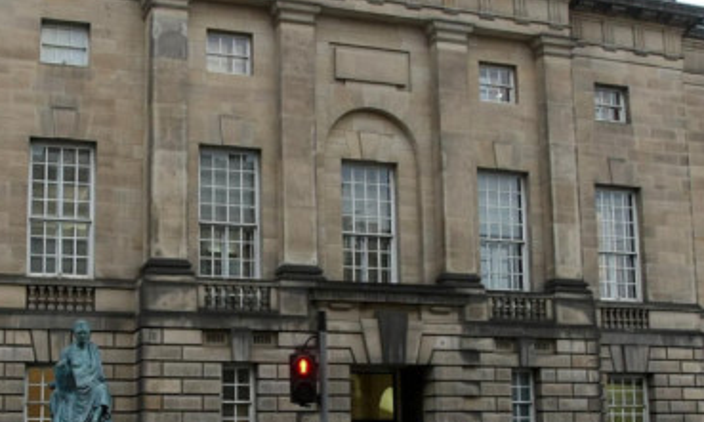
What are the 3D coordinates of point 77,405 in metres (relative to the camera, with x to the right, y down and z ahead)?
(-4.77, 3.38, 21.18)

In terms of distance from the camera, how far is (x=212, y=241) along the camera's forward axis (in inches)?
1082

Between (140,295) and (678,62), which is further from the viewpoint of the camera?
(678,62)

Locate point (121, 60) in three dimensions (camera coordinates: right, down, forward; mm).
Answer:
(-5258, -3436, 27730)

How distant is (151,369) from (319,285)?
13.8ft

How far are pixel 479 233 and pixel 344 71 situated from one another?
5130 mm

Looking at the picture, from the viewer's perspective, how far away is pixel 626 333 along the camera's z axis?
31.6 meters

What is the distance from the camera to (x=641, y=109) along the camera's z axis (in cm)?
3323

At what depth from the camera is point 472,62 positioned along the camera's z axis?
30.9 meters

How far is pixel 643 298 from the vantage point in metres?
32.2

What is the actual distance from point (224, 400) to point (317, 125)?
6.70m

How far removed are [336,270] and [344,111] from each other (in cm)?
378

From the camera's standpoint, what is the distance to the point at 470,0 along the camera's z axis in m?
30.8

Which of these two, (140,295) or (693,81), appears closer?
(140,295)

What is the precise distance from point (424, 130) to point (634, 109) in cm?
663

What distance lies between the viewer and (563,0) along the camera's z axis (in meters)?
32.0

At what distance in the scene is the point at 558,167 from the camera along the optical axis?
3082 cm

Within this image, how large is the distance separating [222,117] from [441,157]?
545 cm

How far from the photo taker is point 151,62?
27172 millimetres

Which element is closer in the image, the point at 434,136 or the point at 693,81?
the point at 434,136

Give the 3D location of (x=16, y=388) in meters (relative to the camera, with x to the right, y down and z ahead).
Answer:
(-7.04, 3.73, 25.48)
